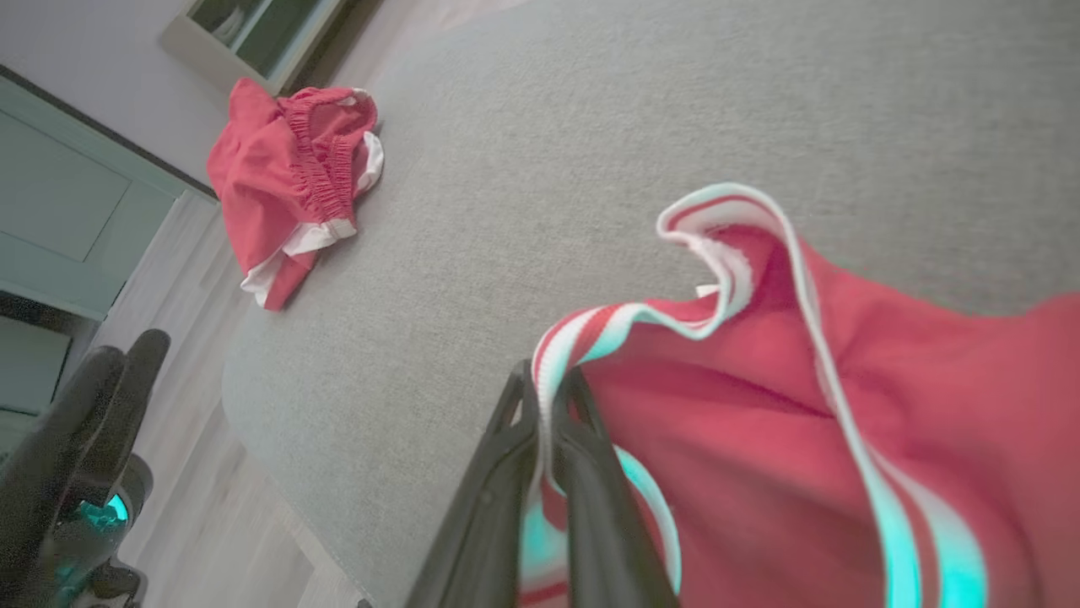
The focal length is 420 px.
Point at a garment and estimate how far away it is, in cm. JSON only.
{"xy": [294, 163], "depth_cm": 31.0}
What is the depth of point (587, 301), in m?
0.195
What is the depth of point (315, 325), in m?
0.339
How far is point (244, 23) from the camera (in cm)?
151.0
